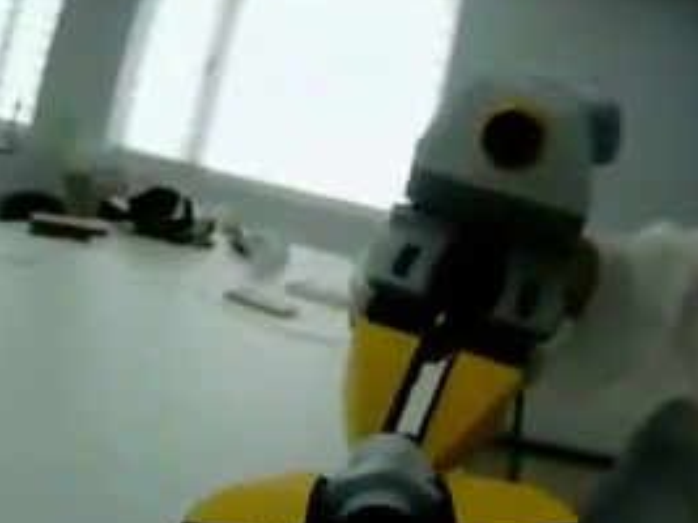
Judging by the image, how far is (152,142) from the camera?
2607 mm

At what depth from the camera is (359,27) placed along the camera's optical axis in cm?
232.7

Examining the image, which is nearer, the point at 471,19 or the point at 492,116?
the point at 492,116

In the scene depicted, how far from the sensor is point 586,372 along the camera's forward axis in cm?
29.7

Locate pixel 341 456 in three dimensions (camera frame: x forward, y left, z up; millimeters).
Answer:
(591, 10, -217)

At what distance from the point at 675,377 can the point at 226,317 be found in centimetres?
81.6

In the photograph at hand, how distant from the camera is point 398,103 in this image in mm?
2335

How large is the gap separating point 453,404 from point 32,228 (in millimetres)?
1343

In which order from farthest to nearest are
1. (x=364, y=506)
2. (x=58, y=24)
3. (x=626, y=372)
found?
(x=58, y=24) → (x=626, y=372) → (x=364, y=506)

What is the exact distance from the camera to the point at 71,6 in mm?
2593

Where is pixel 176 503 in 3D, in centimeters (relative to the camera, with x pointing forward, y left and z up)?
(43.0, 15.0, -20.9)

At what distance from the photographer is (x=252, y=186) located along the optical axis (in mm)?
2524

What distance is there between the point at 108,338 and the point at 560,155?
2.314ft

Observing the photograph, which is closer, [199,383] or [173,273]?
[199,383]

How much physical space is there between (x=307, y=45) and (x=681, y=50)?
1.707 metres

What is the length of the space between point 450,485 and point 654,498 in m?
0.235

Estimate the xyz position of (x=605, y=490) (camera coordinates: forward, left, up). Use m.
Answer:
(0.294, -0.155, -0.143)

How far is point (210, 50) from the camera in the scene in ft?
8.144

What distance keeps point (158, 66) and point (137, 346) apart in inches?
86.95

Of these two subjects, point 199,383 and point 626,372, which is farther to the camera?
point 199,383

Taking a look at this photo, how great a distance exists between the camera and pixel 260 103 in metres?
2.468

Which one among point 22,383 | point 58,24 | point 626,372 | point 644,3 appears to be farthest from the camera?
point 58,24

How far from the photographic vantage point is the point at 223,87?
2.494 meters
